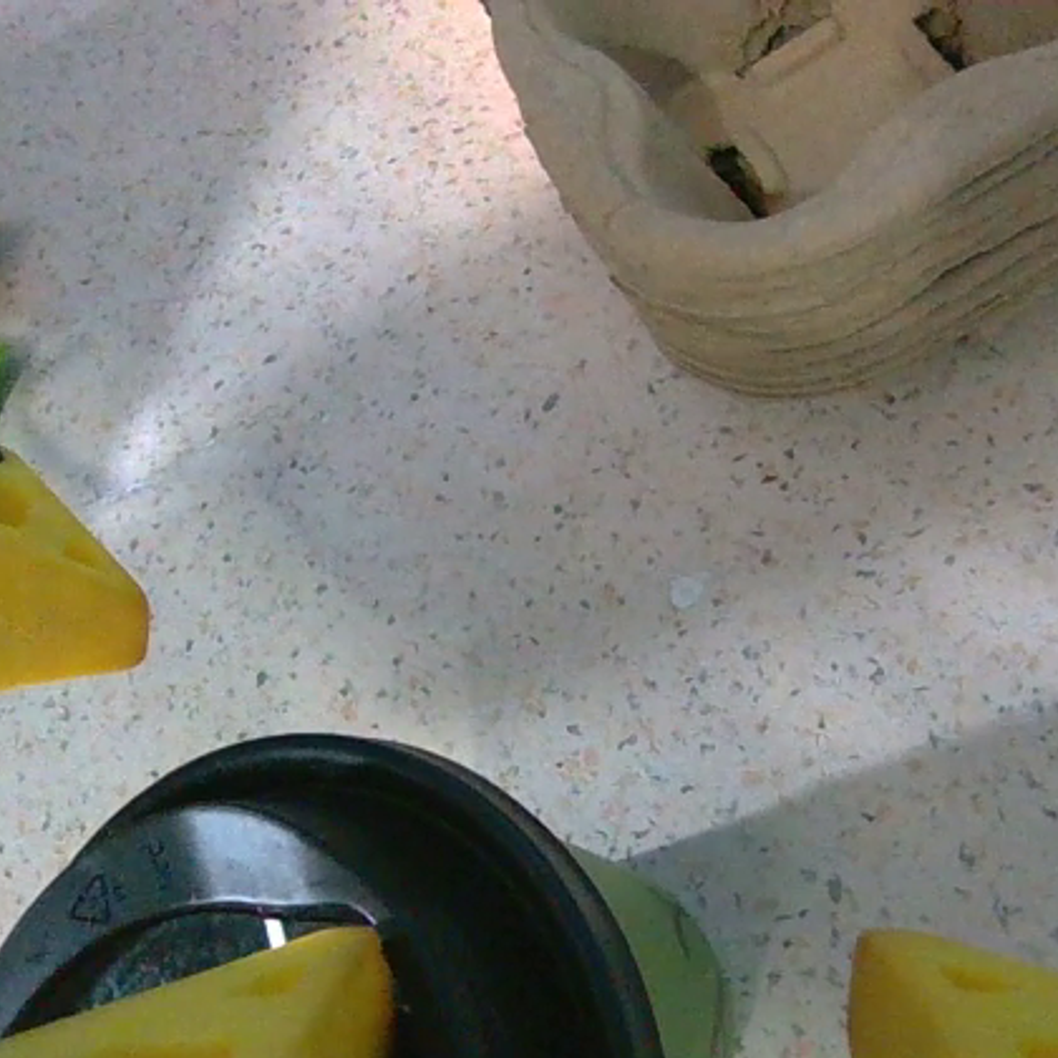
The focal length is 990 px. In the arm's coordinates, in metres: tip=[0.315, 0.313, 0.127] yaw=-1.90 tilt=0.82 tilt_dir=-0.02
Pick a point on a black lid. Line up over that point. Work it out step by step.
Black lid: at (505, 983)
Going straight down, the gripper lands at: (651, 976)
Error right in the picture ≈ -0.012 m
Error up in the picture ≈ -0.001 m
Picture right, in the arm's axes = (cos(yaw), sin(yaw)) = (cos(-1.90), sin(-1.90)) = (-0.323, -0.946)
Picture up, in the arm's axes = (-sin(yaw), cos(yaw)) = (0.946, -0.323)
Move = error right × picture right + error up × picture up = -0.012 × (-0.323, -0.946) + (-0.001) × (0.946, -0.323) = (0.003, 0.012) m
New position = tip + move = (0.315, 0.313) + (0.003, 0.012) = (0.318, 0.325) m
Length of the move = √(0.003² + 0.012²) = 0.012 m
Already lined up (within 0.02 m)? 0.012 < 0.02, so yes
